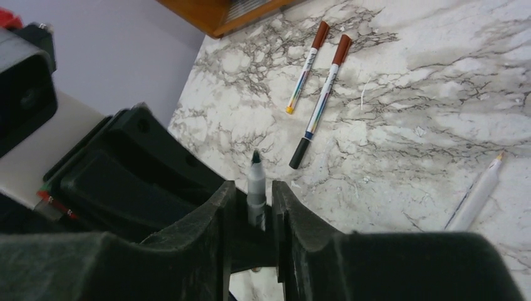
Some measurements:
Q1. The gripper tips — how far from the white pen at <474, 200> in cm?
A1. 18.4

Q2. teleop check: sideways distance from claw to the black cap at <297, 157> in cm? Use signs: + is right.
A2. 4.7

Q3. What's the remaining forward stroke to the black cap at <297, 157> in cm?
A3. 13.8

